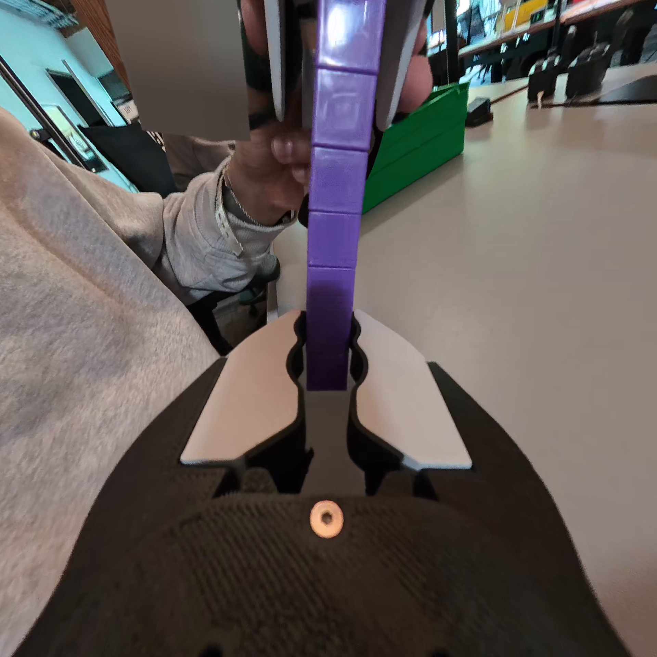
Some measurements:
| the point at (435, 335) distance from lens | 0.227 m |
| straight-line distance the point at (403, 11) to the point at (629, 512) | 0.217 m |
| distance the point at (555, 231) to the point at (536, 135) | 0.313 m |
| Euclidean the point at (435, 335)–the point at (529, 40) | 2.747 m |
